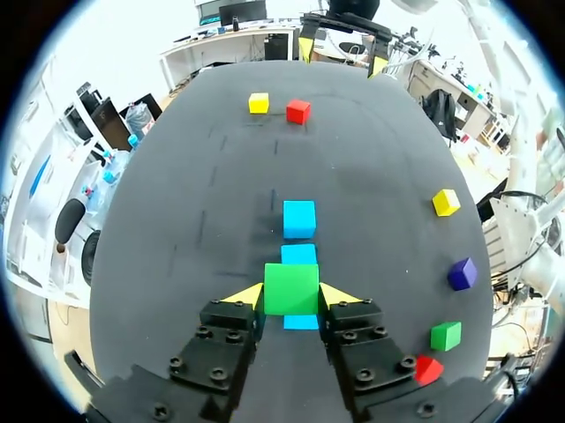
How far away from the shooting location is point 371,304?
0.235 ft

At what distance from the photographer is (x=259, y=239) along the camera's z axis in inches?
7.79

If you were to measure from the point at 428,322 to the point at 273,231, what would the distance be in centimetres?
22.4

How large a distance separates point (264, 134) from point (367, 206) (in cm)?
18.9

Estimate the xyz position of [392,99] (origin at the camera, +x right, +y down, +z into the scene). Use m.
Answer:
(0.265, -0.305, 0.362)

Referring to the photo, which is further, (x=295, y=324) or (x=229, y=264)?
(x=229, y=264)

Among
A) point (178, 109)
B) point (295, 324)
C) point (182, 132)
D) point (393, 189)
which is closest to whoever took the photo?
point (295, 324)

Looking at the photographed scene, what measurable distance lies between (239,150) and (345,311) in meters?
0.253

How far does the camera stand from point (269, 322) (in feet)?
0.525

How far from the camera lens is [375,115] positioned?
1.031ft

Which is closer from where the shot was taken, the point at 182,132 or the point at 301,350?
the point at 301,350

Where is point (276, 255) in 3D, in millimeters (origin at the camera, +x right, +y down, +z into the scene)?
(-15, 41, 191)

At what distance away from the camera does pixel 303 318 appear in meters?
0.135

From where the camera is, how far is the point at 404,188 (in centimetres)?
23.3

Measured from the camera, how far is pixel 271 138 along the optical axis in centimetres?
26.8

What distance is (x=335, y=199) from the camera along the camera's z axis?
221 mm

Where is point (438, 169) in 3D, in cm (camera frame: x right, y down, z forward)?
(27.4, -8.6, 25.8)

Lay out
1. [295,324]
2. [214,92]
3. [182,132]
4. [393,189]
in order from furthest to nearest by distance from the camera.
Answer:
[214,92] → [182,132] → [393,189] → [295,324]

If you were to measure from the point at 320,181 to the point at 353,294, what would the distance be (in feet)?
0.464

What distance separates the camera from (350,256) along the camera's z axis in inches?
7.49

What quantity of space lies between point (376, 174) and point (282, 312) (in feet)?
0.743

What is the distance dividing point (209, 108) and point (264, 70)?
0.759 ft
